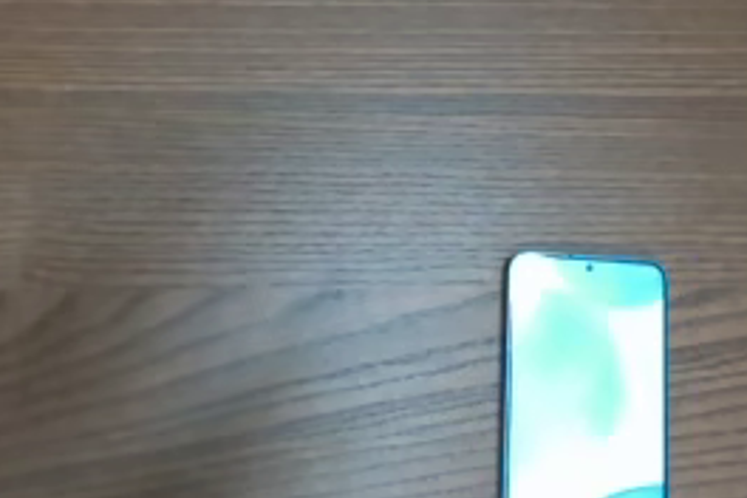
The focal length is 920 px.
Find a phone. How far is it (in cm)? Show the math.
Position in the image: (584, 451)
Edge pixels: (505, 434), (666, 434)
Size in the image = 666 − 505 = 161 px
True size ≈ 7.5 cm
Distance from the camera = focal length × true size / size in the image = 920 × 7.5 / 161 = 42.9 cm
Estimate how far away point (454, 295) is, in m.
0.422
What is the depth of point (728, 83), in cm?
45.6
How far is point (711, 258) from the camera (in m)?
0.440
